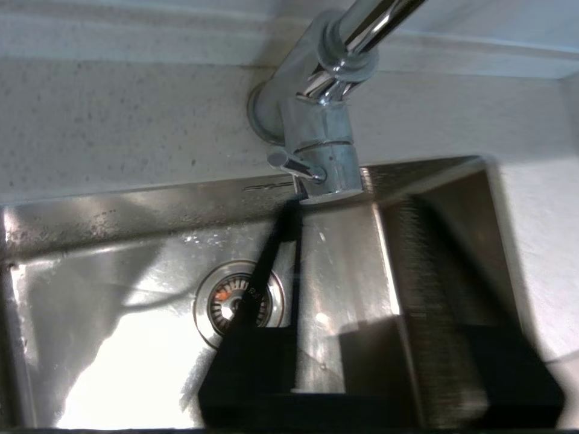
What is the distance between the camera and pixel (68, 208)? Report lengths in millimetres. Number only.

310

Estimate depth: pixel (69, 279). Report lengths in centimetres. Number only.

45.5

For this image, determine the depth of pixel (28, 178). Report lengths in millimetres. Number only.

275

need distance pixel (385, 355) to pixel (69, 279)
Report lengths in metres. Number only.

0.413

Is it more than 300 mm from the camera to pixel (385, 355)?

yes

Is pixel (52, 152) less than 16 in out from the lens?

yes

